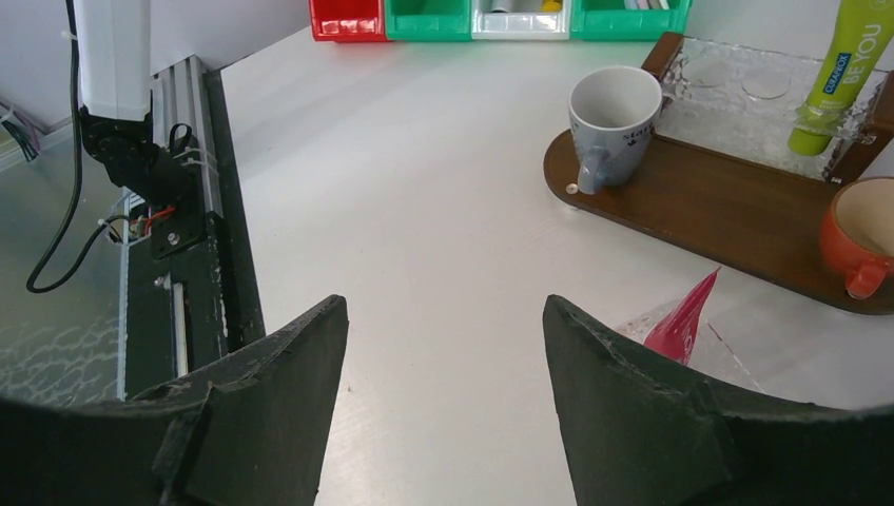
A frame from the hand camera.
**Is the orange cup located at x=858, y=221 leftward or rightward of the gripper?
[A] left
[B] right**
B

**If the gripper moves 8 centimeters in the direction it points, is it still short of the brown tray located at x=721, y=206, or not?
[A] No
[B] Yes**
B

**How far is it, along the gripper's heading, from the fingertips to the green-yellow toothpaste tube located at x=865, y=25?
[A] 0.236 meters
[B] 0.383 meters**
A

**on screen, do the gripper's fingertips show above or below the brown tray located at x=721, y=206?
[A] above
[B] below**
B

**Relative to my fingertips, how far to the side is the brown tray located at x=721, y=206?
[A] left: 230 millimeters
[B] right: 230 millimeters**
B

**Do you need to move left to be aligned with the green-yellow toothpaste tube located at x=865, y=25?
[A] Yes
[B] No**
B

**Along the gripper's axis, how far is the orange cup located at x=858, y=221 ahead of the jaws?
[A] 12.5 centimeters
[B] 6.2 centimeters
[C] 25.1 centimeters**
A

